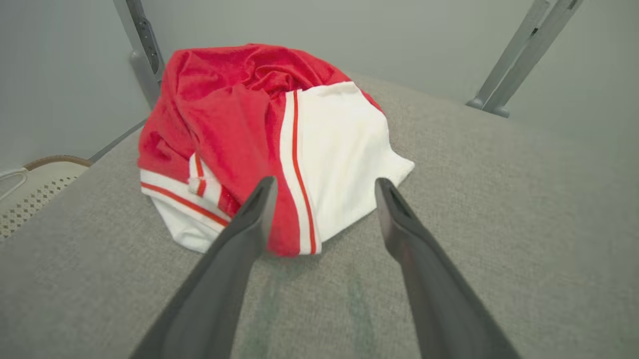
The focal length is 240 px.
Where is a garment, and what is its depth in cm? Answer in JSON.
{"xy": [264, 139], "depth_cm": 16.3}
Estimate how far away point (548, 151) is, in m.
0.26
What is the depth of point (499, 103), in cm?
59.3
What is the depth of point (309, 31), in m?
0.63
